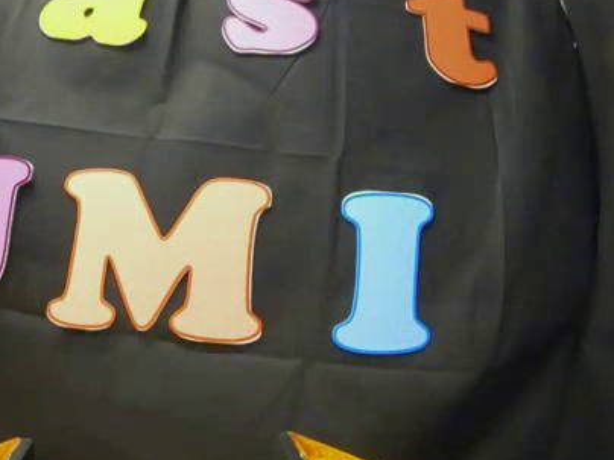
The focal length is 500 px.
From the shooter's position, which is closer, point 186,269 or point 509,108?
point 186,269

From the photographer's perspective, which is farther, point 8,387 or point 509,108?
point 509,108

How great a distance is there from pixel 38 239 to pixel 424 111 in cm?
68.9

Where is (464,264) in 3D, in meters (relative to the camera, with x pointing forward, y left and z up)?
(0.757, -0.250, -0.056)

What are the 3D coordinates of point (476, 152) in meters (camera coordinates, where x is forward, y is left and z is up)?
(0.822, -0.298, 0.149)

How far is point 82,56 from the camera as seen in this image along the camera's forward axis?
82.6cm

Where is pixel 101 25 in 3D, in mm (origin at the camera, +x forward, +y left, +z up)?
(863, 375, 475)

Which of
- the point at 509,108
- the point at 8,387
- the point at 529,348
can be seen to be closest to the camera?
the point at 8,387

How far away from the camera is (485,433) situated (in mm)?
731

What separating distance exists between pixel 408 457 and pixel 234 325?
36.8cm

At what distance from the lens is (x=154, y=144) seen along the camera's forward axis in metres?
0.77

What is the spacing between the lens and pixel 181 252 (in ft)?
2.36

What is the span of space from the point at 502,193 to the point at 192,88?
0.56 m

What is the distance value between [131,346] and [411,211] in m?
0.48

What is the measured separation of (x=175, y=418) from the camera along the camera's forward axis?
67.3cm

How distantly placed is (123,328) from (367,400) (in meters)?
0.38

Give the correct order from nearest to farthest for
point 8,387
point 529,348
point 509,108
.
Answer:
point 8,387, point 529,348, point 509,108

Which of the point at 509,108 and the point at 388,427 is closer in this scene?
the point at 388,427

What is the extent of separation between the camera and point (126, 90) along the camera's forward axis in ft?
2.66

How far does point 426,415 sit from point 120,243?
556 mm

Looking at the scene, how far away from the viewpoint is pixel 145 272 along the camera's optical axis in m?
0.71

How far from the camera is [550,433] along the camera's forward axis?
73.9cm

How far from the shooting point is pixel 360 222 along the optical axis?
75.9 centimetres
